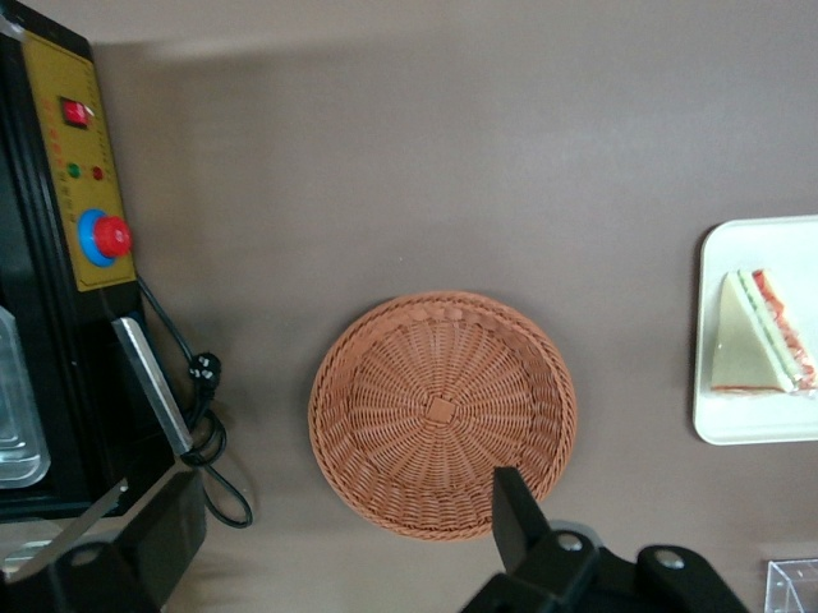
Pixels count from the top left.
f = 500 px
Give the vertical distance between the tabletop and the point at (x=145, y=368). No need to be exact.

Around 0.10 metres

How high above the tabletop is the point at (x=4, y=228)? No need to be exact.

Around 0.14 metres

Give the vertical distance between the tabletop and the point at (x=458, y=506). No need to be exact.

Around 0.03 metres

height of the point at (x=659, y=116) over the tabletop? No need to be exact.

Around 0.00 metres

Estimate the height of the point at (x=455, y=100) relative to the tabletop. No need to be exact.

Around 0.00 metres

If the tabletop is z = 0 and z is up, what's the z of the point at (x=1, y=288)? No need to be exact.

Around 0.14 metres

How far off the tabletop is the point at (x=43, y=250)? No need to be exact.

Around 0.13 metres

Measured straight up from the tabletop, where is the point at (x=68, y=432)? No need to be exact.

Around 0.14 metres

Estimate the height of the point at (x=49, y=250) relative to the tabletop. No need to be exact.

Around 0.13 metres

